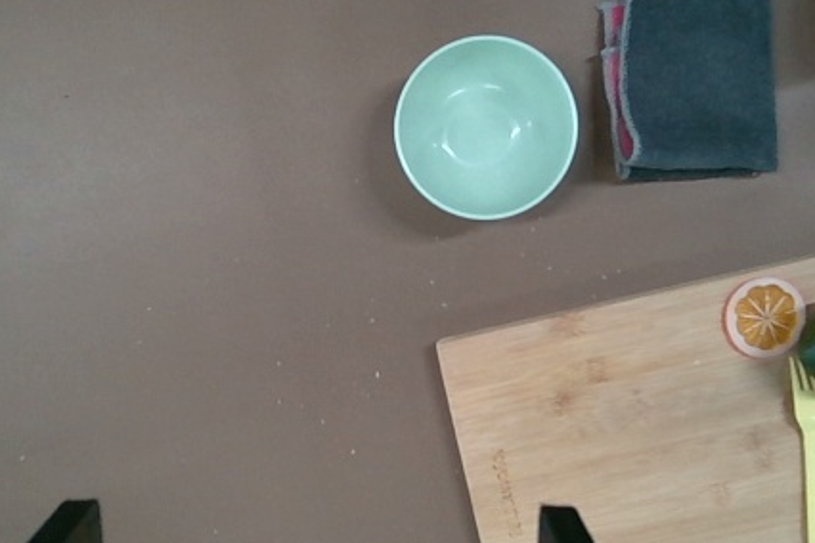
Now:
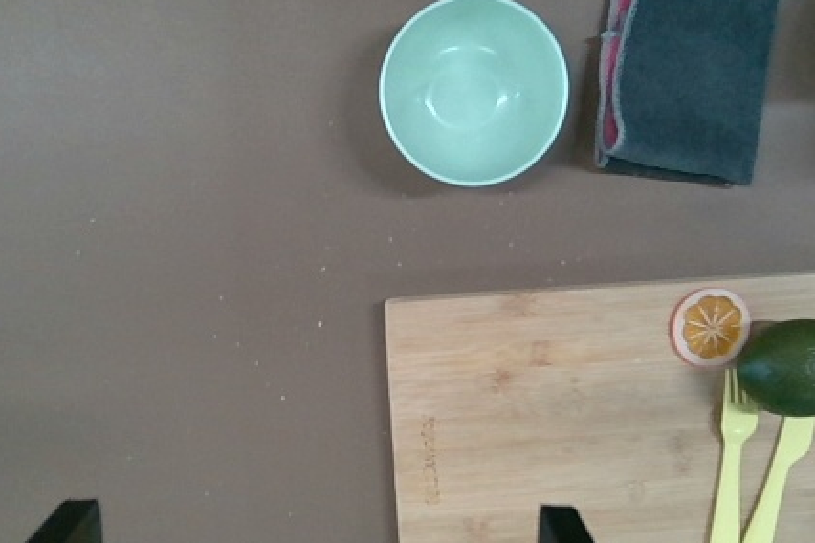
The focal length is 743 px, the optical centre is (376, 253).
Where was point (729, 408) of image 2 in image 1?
[800, 395]
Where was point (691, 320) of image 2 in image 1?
[743, 313]
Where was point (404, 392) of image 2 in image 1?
[469, 429]
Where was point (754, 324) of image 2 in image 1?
[809, 307]
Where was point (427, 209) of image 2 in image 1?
[462, 247]
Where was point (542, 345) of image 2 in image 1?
[597, 361]
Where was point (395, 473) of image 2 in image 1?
[473, 510]
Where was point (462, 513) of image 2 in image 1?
hidden
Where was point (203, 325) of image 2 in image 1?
[266, 393]
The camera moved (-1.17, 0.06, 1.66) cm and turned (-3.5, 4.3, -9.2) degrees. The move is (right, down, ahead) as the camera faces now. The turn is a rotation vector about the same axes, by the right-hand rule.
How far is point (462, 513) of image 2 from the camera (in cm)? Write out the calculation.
Match in image 1: hidden, so can't triangulate
Depth by eye ≈ 55.3 cm
